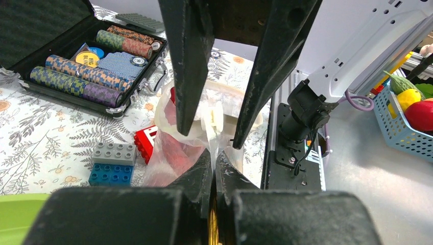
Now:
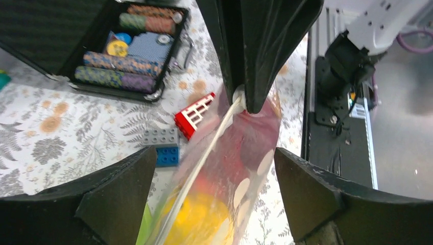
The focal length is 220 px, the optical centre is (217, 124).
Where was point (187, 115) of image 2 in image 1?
[149, 134]
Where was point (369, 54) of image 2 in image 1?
[326, 102]
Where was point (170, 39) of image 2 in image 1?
[145, 62]
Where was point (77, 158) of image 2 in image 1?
[2, 165]
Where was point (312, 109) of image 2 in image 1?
[272, 149]
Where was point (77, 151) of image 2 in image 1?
[4, 156]
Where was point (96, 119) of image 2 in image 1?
[41, 125]
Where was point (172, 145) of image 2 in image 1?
[127, 162]
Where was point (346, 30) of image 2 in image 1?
[307, 79]
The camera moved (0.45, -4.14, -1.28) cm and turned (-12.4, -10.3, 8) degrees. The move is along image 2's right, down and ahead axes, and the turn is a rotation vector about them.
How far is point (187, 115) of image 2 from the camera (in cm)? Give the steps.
In image 1: (149, 134)
Lens distortion: small
Without the rotation = (149, 134) rotated by (12.4, 10.3, -8) degrees = (189, 93)
Parallax in y = 93 − 115 = -22 px
Pixels from centre = 93 − 124 = -31 px
Depth = (focal length × move down − pixels from centre × move ahead) ÷ parallax = (220 × (-4.14) − (-31) × (-1.28)) ÷ (-22) = (-910.8 − 39.68) ÷ (-22) = -950.48 ÷ (-22) = 43.2 cm
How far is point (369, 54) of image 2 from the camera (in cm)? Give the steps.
In image 1: (326, 102)
Lens distortion: small
Without the rotation = (326, 102) rotated by (12.4, 10.3, -8) degrees = (381, 25)
Parallax in y = 25 − 54 = -29 px
Pixels from centre = 25 − 124 = -99 px
Depth = (focal length × move down − pixels from centre × move ahead) ÷ parallax = (220 × (-4.14) − (-99) × (-1.28)) ÷ (-29) = (-910.8 − 126.72) ÷ (-29) = -1037.52 ÷ (-29) = 35.8 cm
